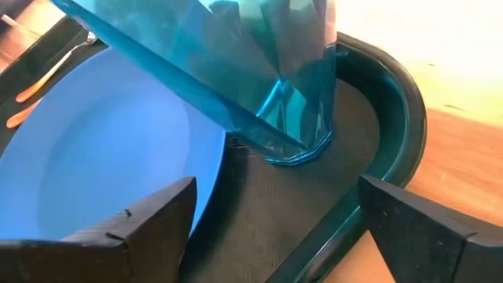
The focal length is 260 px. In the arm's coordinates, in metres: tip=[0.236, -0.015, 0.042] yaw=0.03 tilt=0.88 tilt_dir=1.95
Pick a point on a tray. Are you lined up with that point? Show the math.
Tray: at (280, 228)
Going straight down, the gripper lands at: (307, 210)
Gap right in the image: about -0.018 m
Gap up in the image: about -0.010 m
Image right, in the arm's axes = (cos(yaw), sin(yaw)) = (cos(0.03), sin(0.03)) = (1.000, 0.030)
Image up, in the arm's axes = (-sin(yaw), cos(yaw)) = (-0.030, 1.000)
Move = gap right * image right + gap up * image up = -0.018 * (1.000, 0.030) + (-0.010) * (-0.030, 1.000) = (-0.018, -0.011) m
Goal = tip + move = (0.236, -0.015) + (-0.018, -0.011) = (0.218, -0.026) m
Length of the move = sqrt((-0.018)^2 + (-0.011)^2) = 0.021 m
Lined up (within 0.02 m)? 0.021 >= 0.02, so no
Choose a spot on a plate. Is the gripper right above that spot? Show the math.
Plate: at (112, 138)
Going straight down, the gripper lands at: (307, 210)
Gap right in the image: about -0.179 m
Gap up in the image: about 0.077 m
Image right, in the arm's axes = (cos(yaw), sin(yaw)) = (cos(0.03), sin(0.03)) = (1.000, 0.030)
Image up, in the arm's axes = (-sin(yaw), cos(yaw)) = (-0.030, 1.000)
Move = gap right * image right + gap up * image up = -0.179 * (1.000, 0.030) + 0.077 * (-0.030, 1.000) = (-0.181, 0.072) m
Goal = tip + move = (0.236, -0.015) + (-0.181, 0.072) = (0.055, 0.057) m
Length of the move = sqrt((-0.181)^2 + 0.072^2) = 0.195 m
Lined up (within 0.02 m)? 0.195 >= 0.02, so no
